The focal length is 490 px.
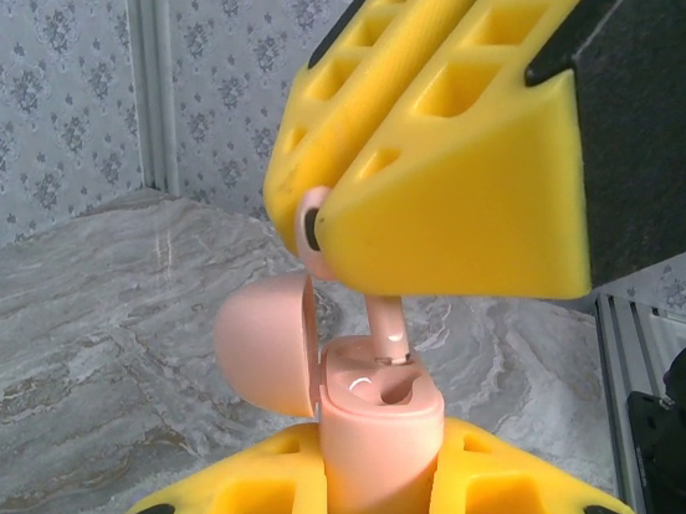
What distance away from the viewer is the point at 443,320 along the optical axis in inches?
22.45

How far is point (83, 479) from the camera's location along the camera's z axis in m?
0.351

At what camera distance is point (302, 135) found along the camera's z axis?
0.091 metres

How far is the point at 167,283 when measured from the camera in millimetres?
577

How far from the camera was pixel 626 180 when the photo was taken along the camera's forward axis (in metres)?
0.067

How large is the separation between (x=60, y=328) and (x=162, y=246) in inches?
7.37

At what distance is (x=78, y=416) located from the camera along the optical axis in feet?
1.308

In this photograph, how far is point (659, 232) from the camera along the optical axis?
76mm

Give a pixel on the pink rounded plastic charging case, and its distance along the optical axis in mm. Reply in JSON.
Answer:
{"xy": [382, 452], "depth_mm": 70}

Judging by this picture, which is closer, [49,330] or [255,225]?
[49,330]

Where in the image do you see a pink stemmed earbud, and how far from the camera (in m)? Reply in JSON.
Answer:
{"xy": [388, 328], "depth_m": 0.077}

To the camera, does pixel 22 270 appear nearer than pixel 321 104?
No

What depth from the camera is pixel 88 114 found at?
0.707 metres

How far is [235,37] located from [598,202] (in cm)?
74.8

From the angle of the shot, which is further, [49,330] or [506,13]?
[49,330]

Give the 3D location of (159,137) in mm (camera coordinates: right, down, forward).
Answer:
(-299, -196, 819)

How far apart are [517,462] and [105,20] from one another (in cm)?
80.0

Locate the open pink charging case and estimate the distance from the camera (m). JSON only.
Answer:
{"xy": [382, 402], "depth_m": 0.076}

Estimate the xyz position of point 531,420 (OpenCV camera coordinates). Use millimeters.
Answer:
(178, 154, 445)

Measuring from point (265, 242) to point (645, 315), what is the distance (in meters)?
0.529
